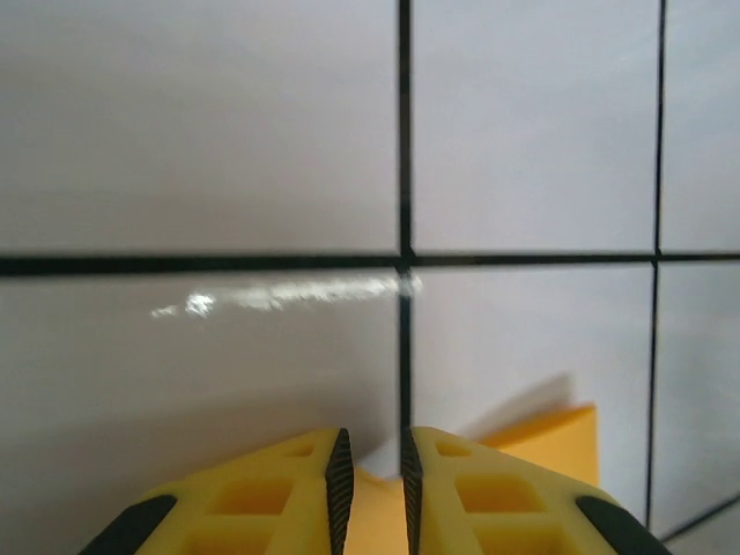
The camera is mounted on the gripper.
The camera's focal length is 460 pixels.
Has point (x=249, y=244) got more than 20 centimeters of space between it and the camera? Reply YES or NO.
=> NO
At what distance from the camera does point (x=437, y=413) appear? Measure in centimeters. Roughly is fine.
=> Looks like 11 centimeters.
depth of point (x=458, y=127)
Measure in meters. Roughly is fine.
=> About 0.11 meters from the camera.
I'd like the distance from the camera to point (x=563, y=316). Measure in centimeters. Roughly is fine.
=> About 13 centimeters from the camera.
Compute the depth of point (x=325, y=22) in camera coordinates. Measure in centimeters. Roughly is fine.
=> About 9 centimeters.
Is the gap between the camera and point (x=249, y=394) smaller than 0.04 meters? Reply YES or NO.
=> NO
